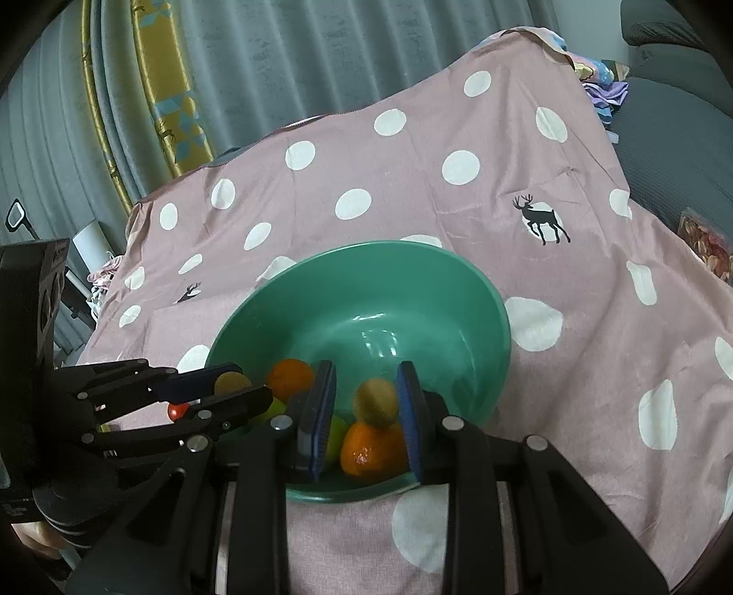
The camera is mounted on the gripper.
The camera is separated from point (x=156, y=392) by 11.8 cm.
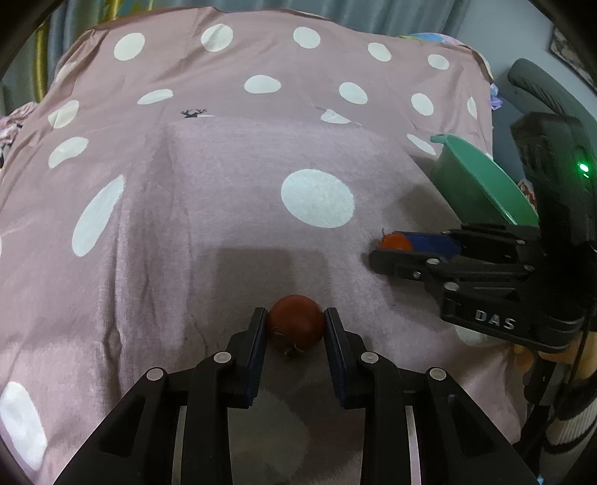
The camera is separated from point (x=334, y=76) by 38.6 cm.
